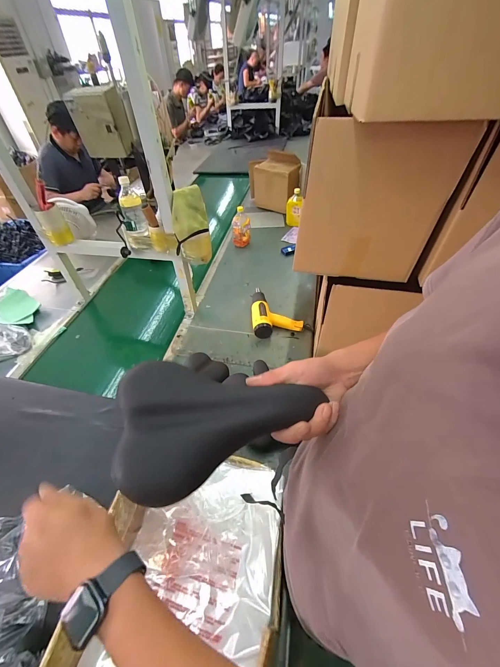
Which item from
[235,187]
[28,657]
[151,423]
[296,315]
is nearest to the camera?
[151,423]

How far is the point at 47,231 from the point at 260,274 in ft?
2.856

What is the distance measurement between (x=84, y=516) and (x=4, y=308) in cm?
125.5

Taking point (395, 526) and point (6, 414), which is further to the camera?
point (6, 414)

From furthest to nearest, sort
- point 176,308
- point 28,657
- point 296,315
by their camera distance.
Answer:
point 176,308, point 296,315, point 28,657

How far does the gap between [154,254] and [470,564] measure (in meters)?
1.051

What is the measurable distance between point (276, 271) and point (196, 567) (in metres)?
1.145

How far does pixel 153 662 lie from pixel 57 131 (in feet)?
8.460

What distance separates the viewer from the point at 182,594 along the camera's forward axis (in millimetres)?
534

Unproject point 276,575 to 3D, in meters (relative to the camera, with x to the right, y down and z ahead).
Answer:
(0.048, 0.462, 0.535)

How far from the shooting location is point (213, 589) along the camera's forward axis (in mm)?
545

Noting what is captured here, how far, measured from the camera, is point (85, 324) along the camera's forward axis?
1232 mm

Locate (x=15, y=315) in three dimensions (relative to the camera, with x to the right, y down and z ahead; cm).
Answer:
(-102.7, -8.3, 115.3)

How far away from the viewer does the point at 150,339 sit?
141.2 cm

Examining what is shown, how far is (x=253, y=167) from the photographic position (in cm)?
168.1

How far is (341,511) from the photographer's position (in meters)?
0.277

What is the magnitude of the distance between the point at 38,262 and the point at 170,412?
1.672 metres

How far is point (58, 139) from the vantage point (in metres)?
1.865

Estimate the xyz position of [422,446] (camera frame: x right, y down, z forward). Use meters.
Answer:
(0.119, 0.079, 0.201)

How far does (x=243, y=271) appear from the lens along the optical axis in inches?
53.52

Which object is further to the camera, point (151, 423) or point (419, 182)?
point (419, 182)

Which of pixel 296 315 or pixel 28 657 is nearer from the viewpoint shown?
pixel 28 657

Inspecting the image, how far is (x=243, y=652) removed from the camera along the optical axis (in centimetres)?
46.8
